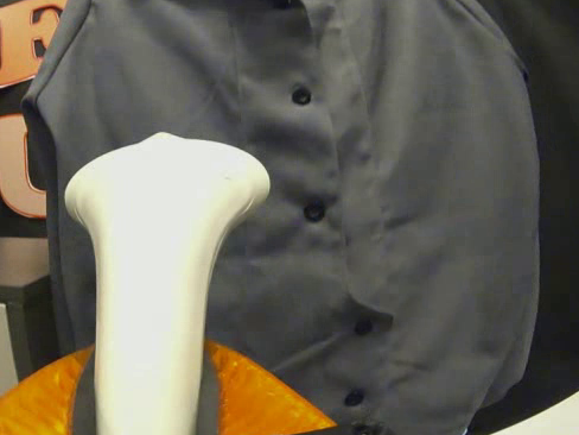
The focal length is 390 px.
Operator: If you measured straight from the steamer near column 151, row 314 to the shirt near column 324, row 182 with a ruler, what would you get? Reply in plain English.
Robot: Straight line: 0.200 m.
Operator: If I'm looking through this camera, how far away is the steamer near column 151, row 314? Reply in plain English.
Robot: 0.114 m from the camera.
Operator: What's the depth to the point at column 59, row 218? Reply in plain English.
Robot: Approximately 0.255 m.
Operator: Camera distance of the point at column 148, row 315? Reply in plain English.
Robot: 0.113 m, roughly.
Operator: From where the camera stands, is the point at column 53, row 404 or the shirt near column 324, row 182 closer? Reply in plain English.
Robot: That would be the point at column 53, row 404.
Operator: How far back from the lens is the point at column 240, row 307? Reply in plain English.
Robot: I'd estimate 0.284 m.
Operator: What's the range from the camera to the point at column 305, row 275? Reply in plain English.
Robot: Its depth is about 0.288 m.
